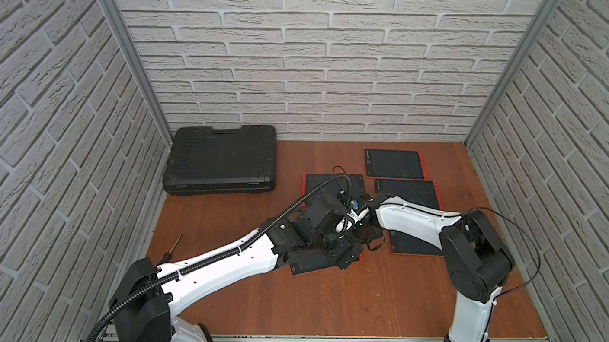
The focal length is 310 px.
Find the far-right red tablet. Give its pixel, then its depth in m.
(395, 163), 1.161 m
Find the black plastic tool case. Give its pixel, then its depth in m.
(201, 159), 1.069 m
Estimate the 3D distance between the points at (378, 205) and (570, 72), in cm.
61.9
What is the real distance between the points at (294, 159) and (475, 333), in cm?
78.3
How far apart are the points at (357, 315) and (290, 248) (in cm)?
42.5
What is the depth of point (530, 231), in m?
0.936
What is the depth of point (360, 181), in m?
1.111
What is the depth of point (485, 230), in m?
0.527
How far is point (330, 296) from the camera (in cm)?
86.3
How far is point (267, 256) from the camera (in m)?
0.510
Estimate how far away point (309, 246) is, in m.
0.579
